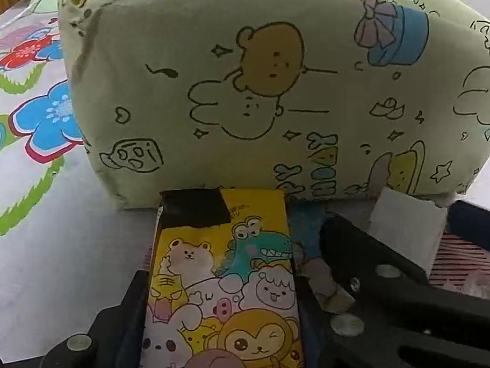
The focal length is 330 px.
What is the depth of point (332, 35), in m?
0.080
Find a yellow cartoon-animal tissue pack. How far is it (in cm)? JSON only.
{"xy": [221, 333], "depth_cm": 9.1}
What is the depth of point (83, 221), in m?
0.145
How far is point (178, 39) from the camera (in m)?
0.079
